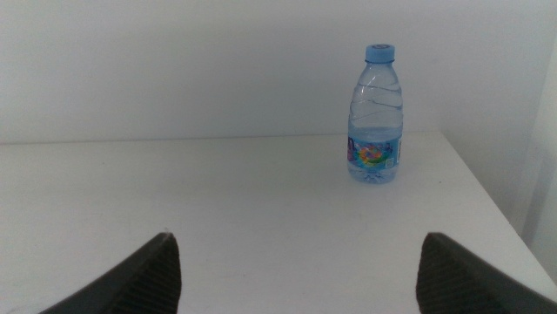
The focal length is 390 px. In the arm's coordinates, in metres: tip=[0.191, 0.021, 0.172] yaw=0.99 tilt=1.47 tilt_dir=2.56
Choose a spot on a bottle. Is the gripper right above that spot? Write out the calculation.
Bottle: pixel (376, 105)
Spot straight below the gripper: below the picture
Error right in the picture ≈ 0.103 m
Error up in the picture ≈ 0.338 m
Picture right, in the arm's axes = (cos(yaw), sin(yaw)) = (cos(0.99), sin(0.99)) = (0.549, 0.836)
Picture up, in the arm's axes = (-sin(yaw), cos(yaw)) = (-0.836, 0.549)
Move = error right · picture right + error up · picture up = 0.103 · (0.549, 0.836) + 0.338 · (-0.836, 0.549) = (-0.226, 0.272) m
New position = tip + move = (0.191, 0.021) + (-0.226, 0.272) = (-0.035, 0.293) m
Distance to move = √((-0.226)² + 0.272²) = 0.354 m
Lined up (within 0.02 m)? 0.354 ≥ 0.02, so no
